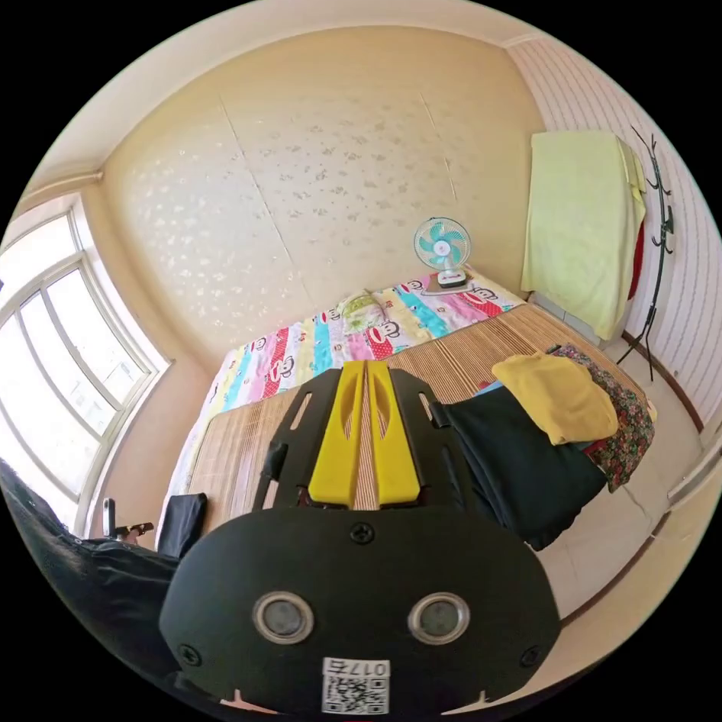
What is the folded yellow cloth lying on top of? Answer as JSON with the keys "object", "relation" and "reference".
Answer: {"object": "folded yellow cloth", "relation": "on", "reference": "black cloth"}
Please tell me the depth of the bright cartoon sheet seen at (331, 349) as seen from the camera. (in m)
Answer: 1.29
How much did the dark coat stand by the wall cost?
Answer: Can't tell from the photo.
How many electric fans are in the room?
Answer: There is one electric fan.
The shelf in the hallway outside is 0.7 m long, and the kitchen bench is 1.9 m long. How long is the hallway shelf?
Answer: 0.7 m
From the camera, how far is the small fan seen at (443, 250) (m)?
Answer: 1.25
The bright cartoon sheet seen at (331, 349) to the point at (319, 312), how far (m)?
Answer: 0.55
